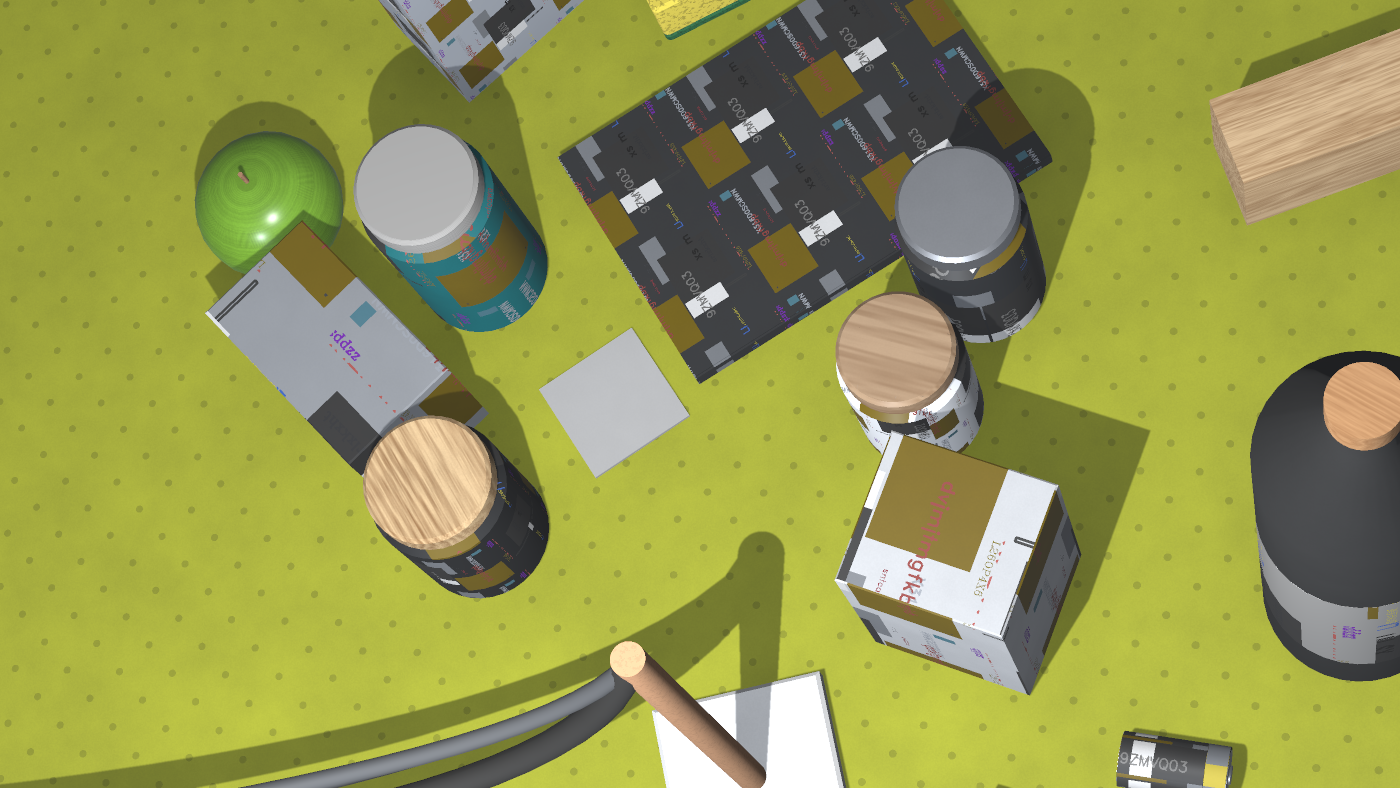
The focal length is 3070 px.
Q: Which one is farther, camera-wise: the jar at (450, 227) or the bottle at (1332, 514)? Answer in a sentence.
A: The more distant is the jar.
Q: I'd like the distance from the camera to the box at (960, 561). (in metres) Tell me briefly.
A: Somewhere near 1.3 m.
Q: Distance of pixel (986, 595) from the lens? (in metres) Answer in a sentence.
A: The camera is 1.3 m from pixel (986, 595).
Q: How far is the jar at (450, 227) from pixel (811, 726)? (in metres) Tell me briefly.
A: Close to 0.3 m.
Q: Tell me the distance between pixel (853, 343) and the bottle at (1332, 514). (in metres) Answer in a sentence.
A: I get 0.3 m.
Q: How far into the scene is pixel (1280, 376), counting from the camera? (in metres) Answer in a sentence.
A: It's about 1.5 m away.
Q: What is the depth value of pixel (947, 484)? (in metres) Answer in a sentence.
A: I'd say 1.4 m.
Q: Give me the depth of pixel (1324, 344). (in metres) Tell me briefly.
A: Maybe 1.5 m.
